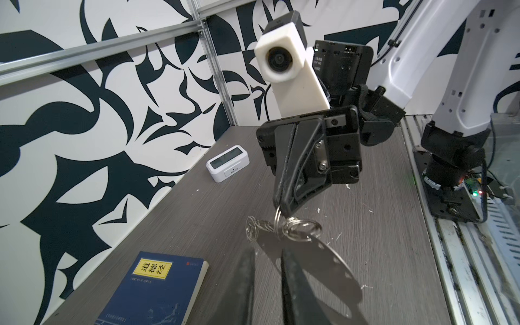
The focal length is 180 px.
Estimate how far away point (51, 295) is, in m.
0.413
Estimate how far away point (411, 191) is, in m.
0.429
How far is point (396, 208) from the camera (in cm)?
40.6
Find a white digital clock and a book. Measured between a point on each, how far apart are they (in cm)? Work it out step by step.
White digital clock: pixel (231, 160), depth ≈ 60.4 cm
Book: pixel (156, 293), depth ≈ 36.1 cm
Gap in the image plane ≈ 26.4 cm
Depth gap = 60.4 − 36.1 = 24.3 cm
Distance = √(gap in the image plane² + depth gap²) = √(26.4² + 24.3²) = 35.9 cm
